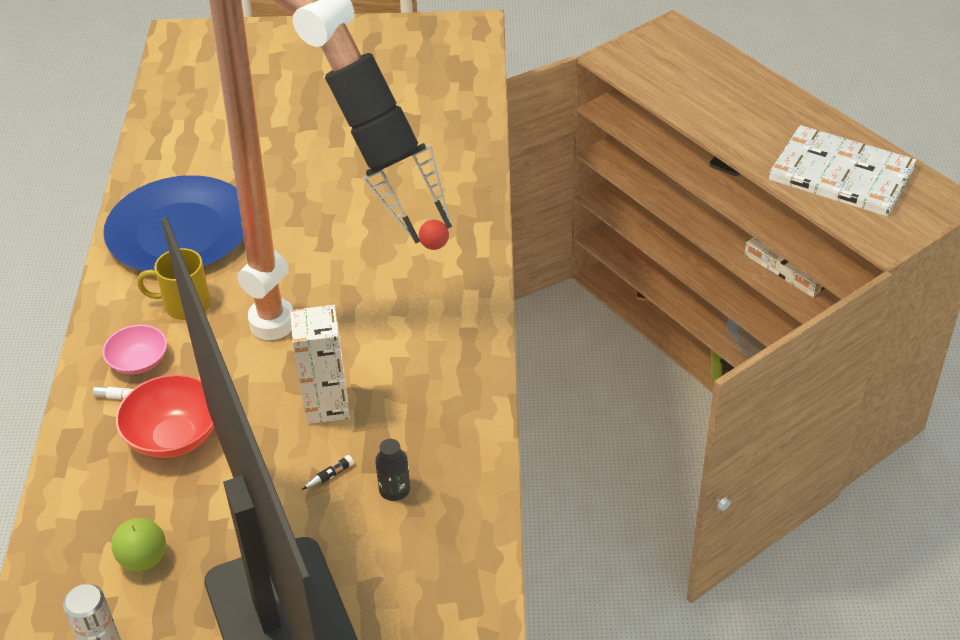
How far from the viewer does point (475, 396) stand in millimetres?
2283

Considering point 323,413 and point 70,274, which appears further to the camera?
point 70,274

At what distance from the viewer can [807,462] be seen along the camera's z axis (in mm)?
2893

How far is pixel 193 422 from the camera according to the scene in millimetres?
2255

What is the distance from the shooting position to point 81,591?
188.2 centimetres

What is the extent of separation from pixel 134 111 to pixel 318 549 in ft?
3.812

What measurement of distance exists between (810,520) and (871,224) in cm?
69.5

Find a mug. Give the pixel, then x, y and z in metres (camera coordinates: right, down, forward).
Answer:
(170, 283), at (-0.509, -0.060, 2.365)

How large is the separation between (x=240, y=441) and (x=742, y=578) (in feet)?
5.137

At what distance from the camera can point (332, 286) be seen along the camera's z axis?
8.108ft

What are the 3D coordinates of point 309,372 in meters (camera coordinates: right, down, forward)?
(-0.257, 0.079, 2.170)

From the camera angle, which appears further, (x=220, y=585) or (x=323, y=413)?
(x=323, y=413)

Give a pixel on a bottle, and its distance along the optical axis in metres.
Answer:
(392,471), 2.092 metres

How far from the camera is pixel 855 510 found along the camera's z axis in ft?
10.123

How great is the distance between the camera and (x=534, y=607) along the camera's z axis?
2936 mm

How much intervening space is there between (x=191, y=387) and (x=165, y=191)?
0.525m

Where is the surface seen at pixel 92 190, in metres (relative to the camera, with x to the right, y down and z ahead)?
(-1.056, -0.353, 3.920)

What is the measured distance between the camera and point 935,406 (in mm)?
3286

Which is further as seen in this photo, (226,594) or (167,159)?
(167,159)
